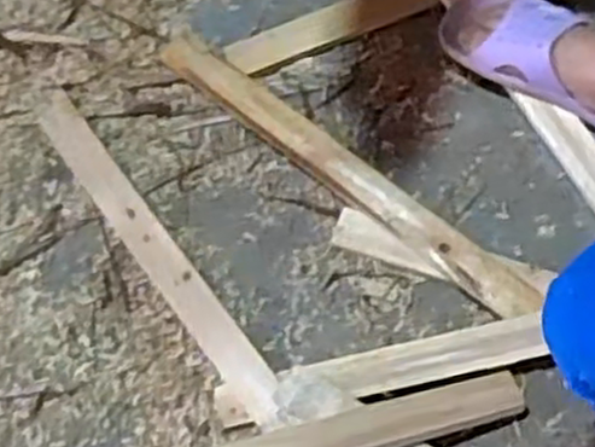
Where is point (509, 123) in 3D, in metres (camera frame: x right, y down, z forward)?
(0.222, -0.104, 0.958)

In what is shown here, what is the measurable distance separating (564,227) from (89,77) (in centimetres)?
52.4

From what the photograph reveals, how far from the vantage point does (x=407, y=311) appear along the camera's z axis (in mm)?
909

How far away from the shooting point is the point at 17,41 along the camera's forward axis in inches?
40.68

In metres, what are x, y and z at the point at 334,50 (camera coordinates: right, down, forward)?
(0.041, -0.186, 1.008)

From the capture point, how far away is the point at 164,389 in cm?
91.2

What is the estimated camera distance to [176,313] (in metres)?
0.91

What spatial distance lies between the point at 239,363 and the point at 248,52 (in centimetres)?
33.9

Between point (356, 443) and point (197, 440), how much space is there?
0.17 meters

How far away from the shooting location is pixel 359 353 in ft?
2.88

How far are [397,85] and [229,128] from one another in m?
0.18

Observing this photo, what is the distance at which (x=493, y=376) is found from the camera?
838mm

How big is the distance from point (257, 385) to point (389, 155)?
0.28 metres

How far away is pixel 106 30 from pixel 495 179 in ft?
1.46

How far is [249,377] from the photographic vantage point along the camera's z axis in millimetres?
869

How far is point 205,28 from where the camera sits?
1.05 meters

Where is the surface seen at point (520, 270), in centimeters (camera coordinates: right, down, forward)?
(21.5, 4.5, 88.2)

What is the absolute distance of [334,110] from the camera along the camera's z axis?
990 mm
